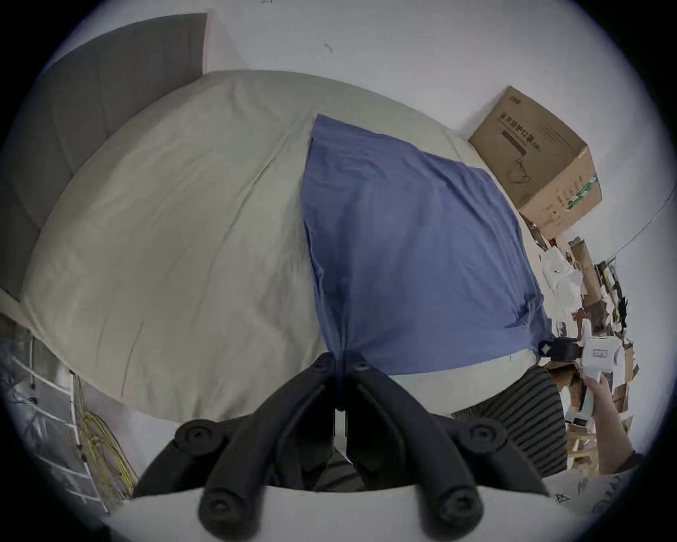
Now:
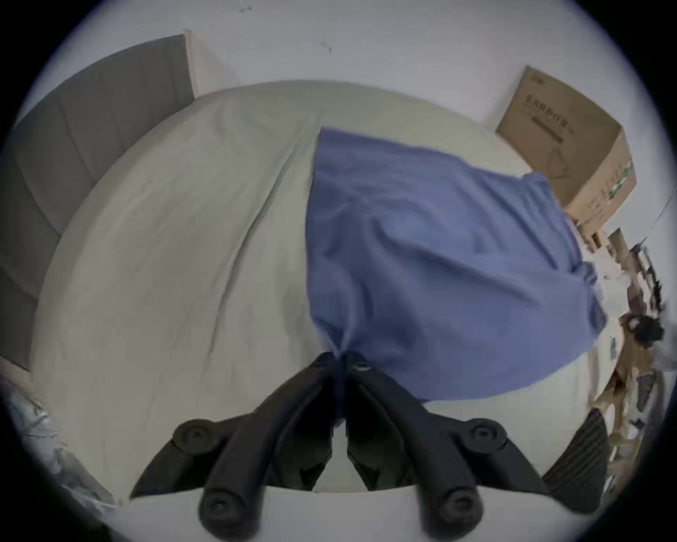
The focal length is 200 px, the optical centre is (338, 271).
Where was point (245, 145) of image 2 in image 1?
[257, 119]
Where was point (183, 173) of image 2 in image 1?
[206, 133]
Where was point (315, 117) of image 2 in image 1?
[312, 103]
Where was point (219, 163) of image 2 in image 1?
[237, 129]
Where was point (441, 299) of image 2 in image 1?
[396, 225]
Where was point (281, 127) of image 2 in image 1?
[285, 108]
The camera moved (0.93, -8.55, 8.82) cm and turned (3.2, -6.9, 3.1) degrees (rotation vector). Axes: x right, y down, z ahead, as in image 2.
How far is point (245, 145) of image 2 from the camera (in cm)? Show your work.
Same point in image 1: (257, 119)
Lens distortion: too large to triangulate
Estimated depth ~ 28.5 cm
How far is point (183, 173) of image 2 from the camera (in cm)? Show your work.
Same point in image 1: (206, 133)
Lens distortion: too large to triangulate
Estimated depth ~ 23.0 cm
